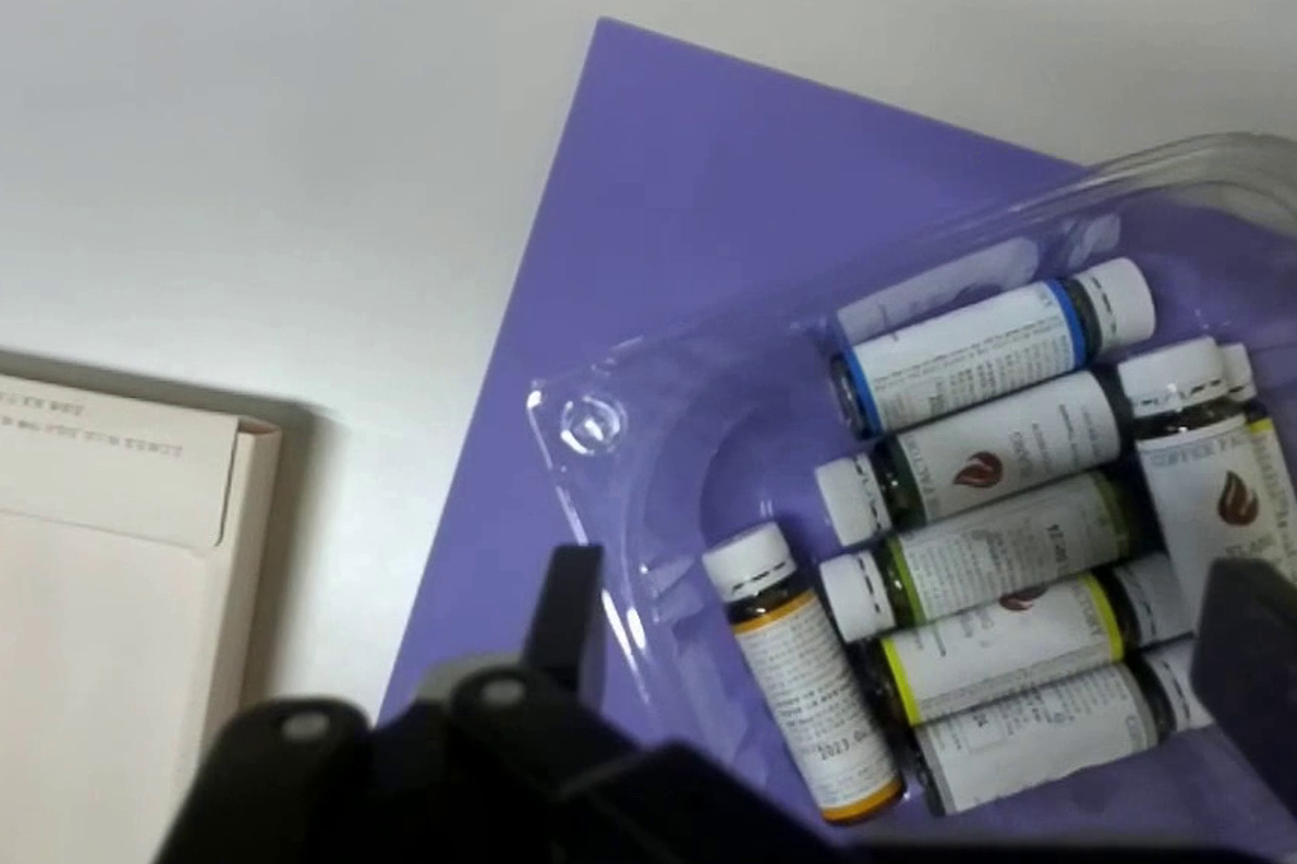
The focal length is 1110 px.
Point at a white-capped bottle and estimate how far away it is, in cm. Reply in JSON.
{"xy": [790, 645], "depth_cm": 28.1}
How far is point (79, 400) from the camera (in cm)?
28.4
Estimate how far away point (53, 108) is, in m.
0.312
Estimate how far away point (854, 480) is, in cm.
28.4
